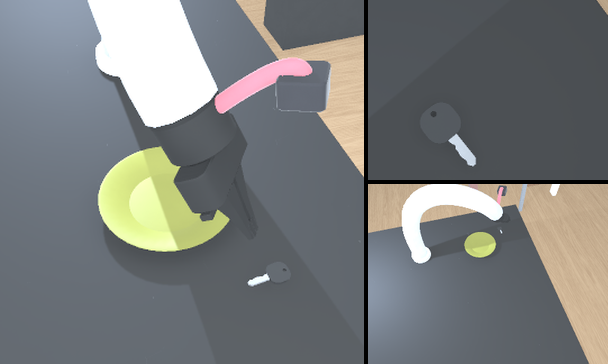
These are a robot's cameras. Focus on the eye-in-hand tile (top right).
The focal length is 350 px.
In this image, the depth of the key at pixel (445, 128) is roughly 0.23 m.
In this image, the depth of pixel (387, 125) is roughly 0.23 m.
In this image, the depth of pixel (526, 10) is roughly 0.25 m.
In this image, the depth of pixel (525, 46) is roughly 0.24 m.
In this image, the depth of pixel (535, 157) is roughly 0.23 m.
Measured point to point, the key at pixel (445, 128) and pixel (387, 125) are 0.04 m apart.
